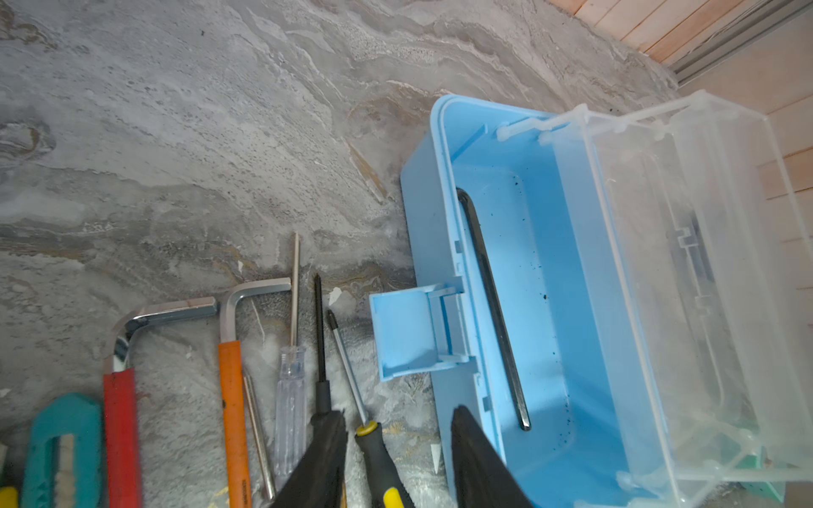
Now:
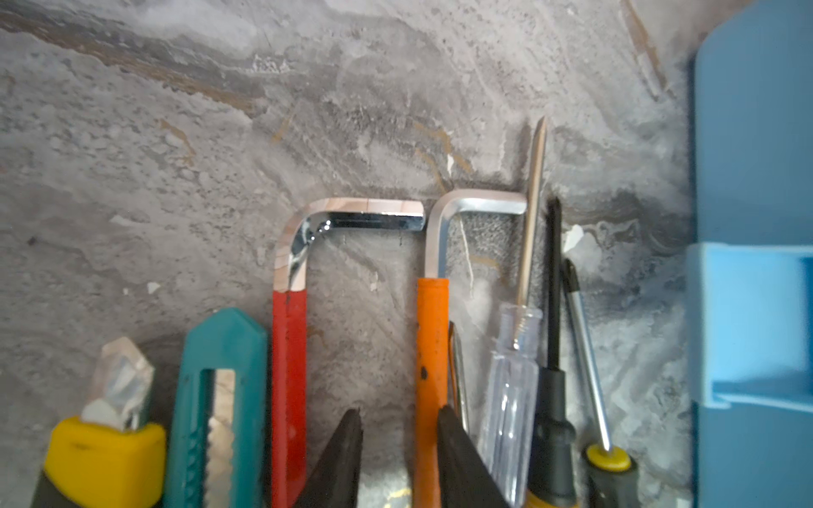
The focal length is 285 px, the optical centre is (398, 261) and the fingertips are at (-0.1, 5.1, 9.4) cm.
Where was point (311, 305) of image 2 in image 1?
[139, 378]
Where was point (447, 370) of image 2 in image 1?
[241, 398]
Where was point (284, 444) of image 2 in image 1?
[118, 478]
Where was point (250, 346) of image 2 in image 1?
[86, 416]
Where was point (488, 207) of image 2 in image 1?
[263, 291]
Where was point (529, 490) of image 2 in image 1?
[304, 460]
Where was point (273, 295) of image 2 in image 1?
[104, 377]
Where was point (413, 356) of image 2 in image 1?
[221, 394]
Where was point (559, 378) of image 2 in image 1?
[324, 385]
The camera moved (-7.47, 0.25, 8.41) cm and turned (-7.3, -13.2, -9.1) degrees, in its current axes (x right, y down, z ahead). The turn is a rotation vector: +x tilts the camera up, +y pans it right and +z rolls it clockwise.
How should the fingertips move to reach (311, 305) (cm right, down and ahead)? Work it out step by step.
In image 1: (139, 378)
Lens distortion: small
With the camera's turn undone = (139, 378) rotated by (7.3, 13.2, 9.1) degrees = (236, 294)
Disparity in x = 236 - 311 = -75 px
Pixels from centre = 236 - 398 = -162 px
Depth = (focal length * move right - pixels from centre * move ahead) / disparity = (285 * (-7.47) - (-162) * 8.41) / (-75) = (-2128.95 - (-1362.42)) / (-75) = -766.53 / (-75) = 10.2 cm
Right of the camera = (x - centre x) * depth / focal length = (311 - 398) * 10.2 / 285 = -3.1 cm
Down from the camera = (y - centre y) * depth / focal length = (305 - 261) * 10.2 / 285 = 1.6 cm
Offset = (right, down, depth) - fingertips = (-3.1, 1.6, 10.2) - (-0.1, 5.1, 9.4) = (-3.0, -3.5, 0.8) cm
Between the fingers? no
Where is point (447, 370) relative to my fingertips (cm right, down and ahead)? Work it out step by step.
In image 1: (241, 398)
Lens distortion: small
With the camera's turn undone = (241, 398) rotated by (7.3, 13.2, 9.1) degrees = (309, 328)
Disparity in x = 309 - 447 = -138 px
Pixels from centre = 309 - 398 = -89 px
Depth = (focal length * move right - pixels from centre * move ahead) / disparity = (285 * (-7.47) - (-89) * 8.41) / (-138) = (-2128.95 - (-748.49)) / (-138) = -1380.46 / (-138) = 10.0 cm
Right of the camera ≈ 1.7 cm
Down from the camera ≈ 3.5 cm
Offset = (right, down, depth) - fingertips = (1.7, 3.5, 10.0) - (-0.1, 5.1, 9.4) = (1.8, -1.6, 0.6) cm
Between the fingers? maybe
